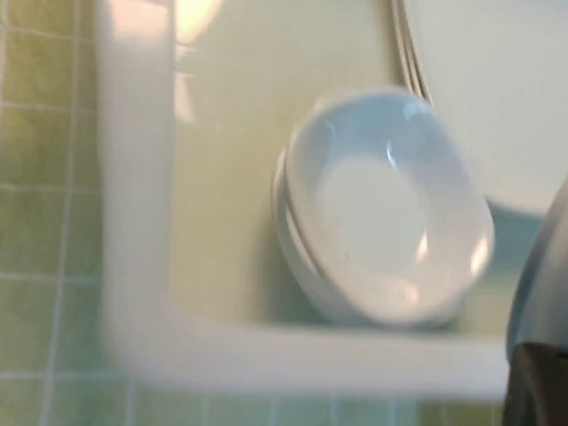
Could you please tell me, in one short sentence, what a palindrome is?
A palindrome is a word or phrase that reads the same forwards and backwards.
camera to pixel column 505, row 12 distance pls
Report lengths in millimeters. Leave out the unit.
504
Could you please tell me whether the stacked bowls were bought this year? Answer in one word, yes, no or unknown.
Unknown
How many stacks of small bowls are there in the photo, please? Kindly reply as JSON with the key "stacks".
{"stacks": 1}
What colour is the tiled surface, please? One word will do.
Green
